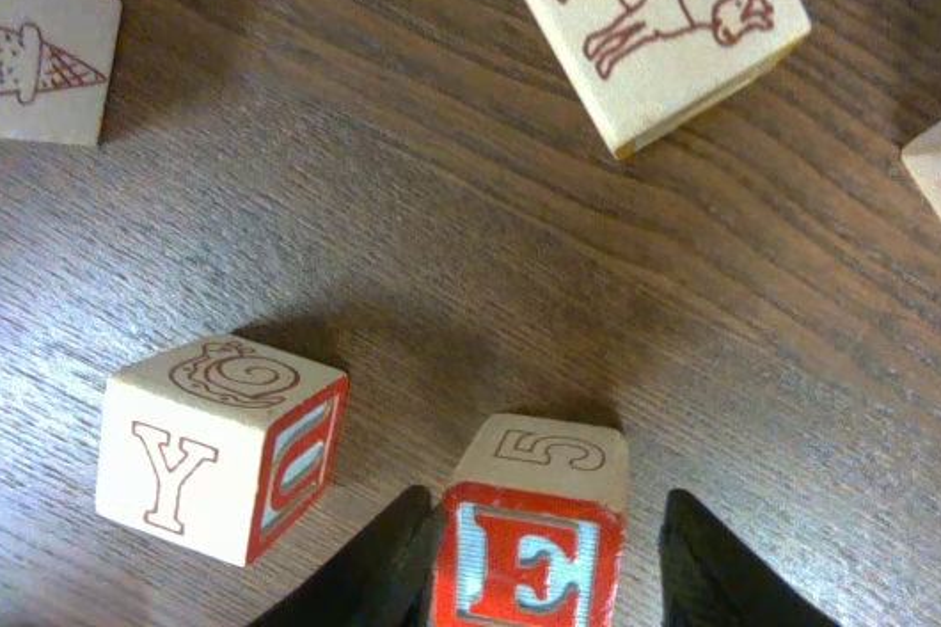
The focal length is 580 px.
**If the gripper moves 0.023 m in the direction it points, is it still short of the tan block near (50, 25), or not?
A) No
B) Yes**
B) Yes

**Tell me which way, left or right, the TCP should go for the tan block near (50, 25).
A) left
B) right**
A) left

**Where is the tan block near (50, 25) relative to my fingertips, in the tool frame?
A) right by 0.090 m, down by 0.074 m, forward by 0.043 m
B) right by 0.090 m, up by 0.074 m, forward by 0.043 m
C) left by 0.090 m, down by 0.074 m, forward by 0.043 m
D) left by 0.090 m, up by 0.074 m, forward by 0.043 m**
D) left by 0.090 m, up by 0.074 m, forward by 0.043 m

